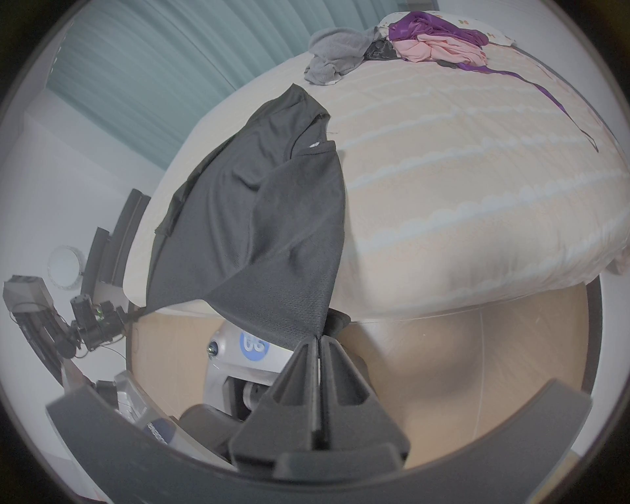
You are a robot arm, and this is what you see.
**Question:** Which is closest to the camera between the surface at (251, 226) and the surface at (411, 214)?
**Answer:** surface at (411, 214)

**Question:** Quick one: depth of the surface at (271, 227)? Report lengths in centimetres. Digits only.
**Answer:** 19.3

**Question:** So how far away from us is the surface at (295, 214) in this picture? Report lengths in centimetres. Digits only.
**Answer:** 19.1

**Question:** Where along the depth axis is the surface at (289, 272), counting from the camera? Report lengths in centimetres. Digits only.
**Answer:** 15.7

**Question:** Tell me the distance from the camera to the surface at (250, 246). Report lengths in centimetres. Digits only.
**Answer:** 18.9

